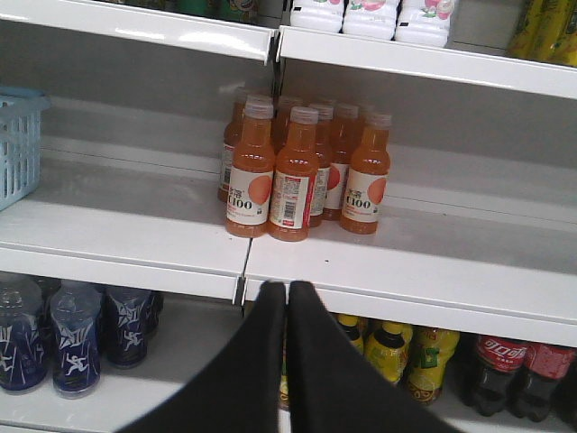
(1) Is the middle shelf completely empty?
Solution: No, it isn't.
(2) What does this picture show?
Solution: It shows white shelves holding groups of bottles and other containers, with a dark gripper in the foreground.
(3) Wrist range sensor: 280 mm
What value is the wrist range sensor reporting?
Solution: The wrist range sensor is reporting 280 mm.
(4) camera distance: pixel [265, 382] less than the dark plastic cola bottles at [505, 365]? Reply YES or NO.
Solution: YES
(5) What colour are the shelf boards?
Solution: The shelf boards are white.
